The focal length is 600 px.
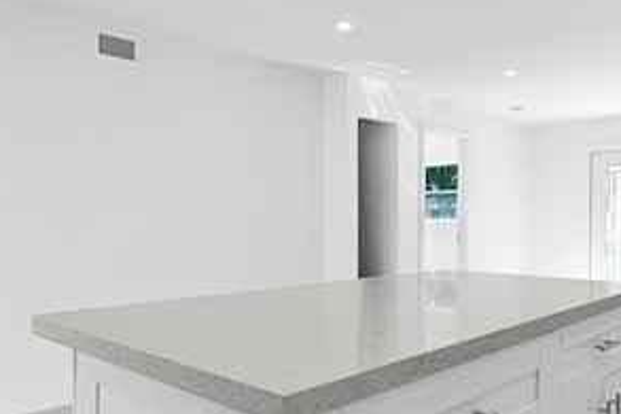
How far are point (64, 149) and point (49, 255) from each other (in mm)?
672

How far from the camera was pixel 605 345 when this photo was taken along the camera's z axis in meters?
1.67

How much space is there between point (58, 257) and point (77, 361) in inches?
110

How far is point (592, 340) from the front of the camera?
1.61 meters

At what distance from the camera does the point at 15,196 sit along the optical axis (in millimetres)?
3780

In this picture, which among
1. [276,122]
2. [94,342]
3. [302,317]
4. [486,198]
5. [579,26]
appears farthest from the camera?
[486,198]

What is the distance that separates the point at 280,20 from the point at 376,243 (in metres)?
3.03

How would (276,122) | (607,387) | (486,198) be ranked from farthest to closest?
(486,198), (276,122), (607,387)

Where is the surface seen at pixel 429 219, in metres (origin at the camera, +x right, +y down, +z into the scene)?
(1.49, 0.16, 7.28)

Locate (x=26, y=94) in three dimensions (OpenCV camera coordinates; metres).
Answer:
(-1.69, -0.67, 3.85)

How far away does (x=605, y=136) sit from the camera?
7.27 meters

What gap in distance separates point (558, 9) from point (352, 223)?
247cm

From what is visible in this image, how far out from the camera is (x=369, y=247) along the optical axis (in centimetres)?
662

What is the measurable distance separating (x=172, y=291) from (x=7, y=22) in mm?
2007

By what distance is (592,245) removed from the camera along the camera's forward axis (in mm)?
7321

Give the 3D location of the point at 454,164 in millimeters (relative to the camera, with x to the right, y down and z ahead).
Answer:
(1780, -507, 7199)

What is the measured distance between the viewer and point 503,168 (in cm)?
749

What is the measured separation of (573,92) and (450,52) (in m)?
1.97

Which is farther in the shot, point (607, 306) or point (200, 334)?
point (607, 306)

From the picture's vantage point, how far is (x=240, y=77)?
495 cm

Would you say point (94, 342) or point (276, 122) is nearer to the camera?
point (94, 342)

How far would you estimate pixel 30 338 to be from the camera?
3814 millimetres

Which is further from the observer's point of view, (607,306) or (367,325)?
(607,306)
